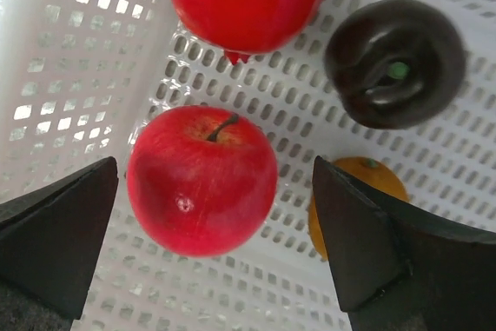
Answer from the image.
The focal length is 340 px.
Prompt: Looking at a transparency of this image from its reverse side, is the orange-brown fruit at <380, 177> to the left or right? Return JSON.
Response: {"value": "left"}

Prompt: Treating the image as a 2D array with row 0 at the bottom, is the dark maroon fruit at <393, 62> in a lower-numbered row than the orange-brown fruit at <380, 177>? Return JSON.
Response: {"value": "no"}

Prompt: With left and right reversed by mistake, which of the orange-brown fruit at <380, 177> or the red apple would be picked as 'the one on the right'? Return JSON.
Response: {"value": "the red apple"}

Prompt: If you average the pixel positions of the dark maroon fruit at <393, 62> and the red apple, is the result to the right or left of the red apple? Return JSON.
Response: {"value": "right"}

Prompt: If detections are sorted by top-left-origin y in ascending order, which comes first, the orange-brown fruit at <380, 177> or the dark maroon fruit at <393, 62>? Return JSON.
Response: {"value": "the dark maroon fruit"}

